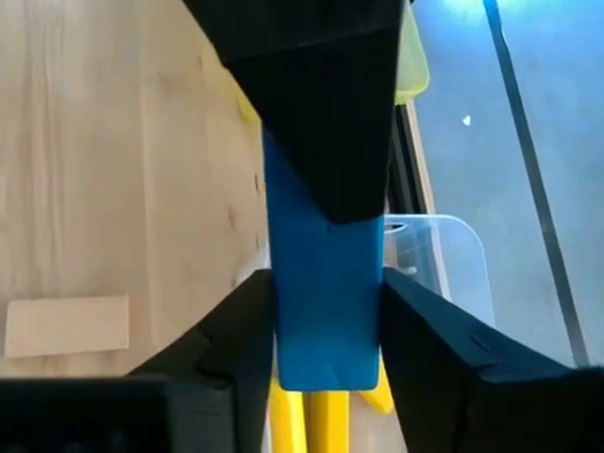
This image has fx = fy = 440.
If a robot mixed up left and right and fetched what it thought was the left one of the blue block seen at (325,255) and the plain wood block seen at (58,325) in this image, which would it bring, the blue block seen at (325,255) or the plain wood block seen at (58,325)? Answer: the blue block
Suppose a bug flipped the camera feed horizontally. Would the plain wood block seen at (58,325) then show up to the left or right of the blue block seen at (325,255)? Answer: right
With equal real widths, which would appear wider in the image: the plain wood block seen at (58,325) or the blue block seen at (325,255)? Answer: the blue block
